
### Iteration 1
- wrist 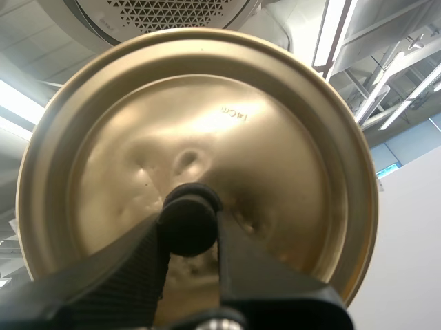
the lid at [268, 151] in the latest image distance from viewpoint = 14.3 cm
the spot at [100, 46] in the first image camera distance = 62.6 cm

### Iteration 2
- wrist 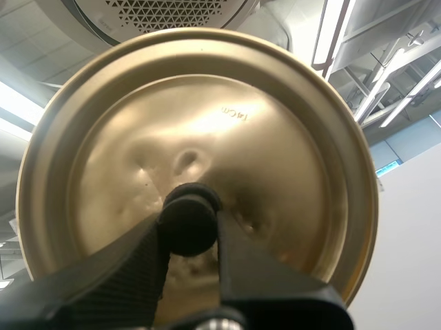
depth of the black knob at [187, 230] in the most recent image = 11.8 cm

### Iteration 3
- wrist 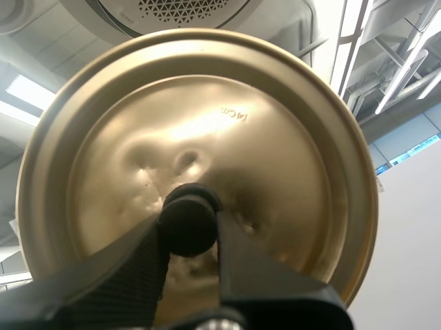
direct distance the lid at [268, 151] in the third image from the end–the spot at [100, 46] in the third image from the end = 63.9 cm
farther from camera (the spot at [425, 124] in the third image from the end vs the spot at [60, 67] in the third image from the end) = The spot at [425, 124] in the third image from the end
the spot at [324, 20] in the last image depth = 108.0 cm
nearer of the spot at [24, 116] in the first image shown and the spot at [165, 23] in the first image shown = The spot at [165, 23] in the first image shown
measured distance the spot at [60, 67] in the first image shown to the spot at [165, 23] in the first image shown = 64.1 cm
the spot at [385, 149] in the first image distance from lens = 306.2 cm
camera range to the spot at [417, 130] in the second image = 293.2 cm
